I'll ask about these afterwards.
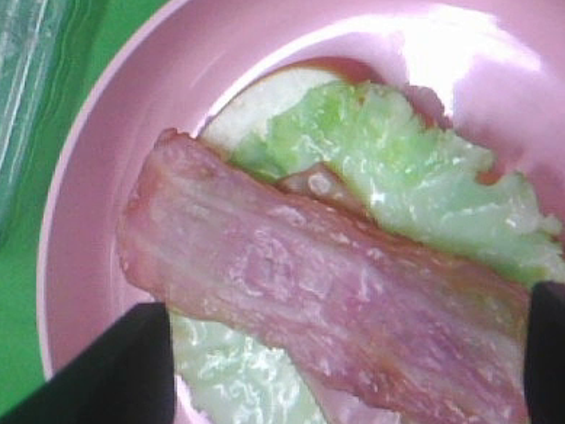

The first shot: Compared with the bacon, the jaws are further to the left in the image.
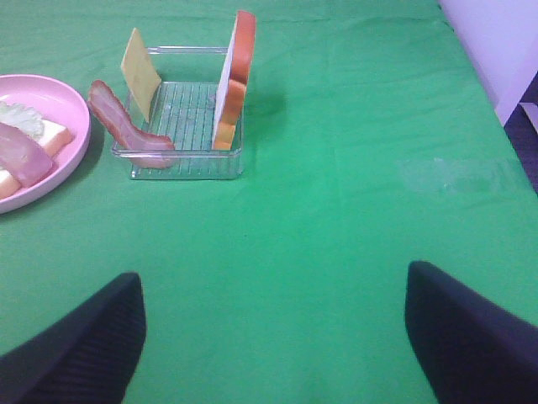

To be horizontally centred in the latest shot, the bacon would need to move right.
